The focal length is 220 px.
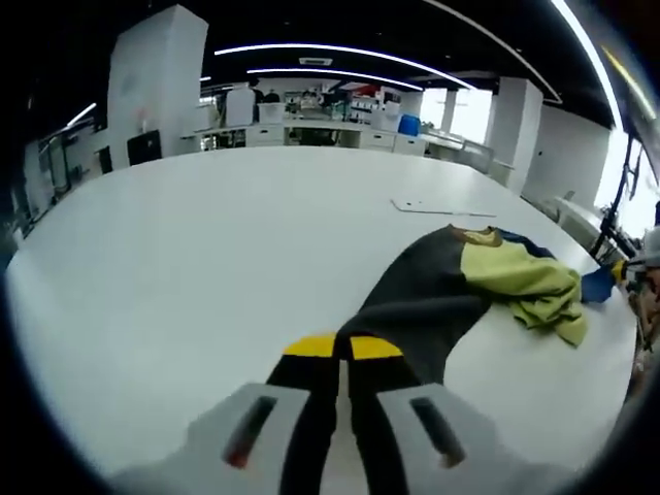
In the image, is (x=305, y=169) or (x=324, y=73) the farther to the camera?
(x=324, y=73)

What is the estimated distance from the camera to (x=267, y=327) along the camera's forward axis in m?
0.173

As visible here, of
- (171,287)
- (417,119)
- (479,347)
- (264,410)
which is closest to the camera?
(264,410)

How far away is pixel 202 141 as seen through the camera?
218.9 centimetres

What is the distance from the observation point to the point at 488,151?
211.8 centimetres

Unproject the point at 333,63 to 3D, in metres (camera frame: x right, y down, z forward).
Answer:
(-0.186, -5.280, 4.827)

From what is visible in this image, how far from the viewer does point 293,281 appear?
0.736ft

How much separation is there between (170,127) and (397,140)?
2.537 metres

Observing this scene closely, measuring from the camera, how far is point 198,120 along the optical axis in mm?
1656

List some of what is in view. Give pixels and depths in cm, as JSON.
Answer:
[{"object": "white worktop", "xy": [206, 237], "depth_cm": 27.1}]

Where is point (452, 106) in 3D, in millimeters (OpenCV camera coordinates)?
(3439, -4132, 5045)

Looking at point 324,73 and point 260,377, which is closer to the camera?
point 260,377

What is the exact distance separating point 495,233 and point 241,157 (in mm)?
779

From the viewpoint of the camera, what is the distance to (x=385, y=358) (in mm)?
82

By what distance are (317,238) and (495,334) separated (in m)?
0.255

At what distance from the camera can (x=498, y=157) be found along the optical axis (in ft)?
10.942

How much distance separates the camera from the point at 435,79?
5.110 meters

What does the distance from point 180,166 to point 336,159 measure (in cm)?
57.6
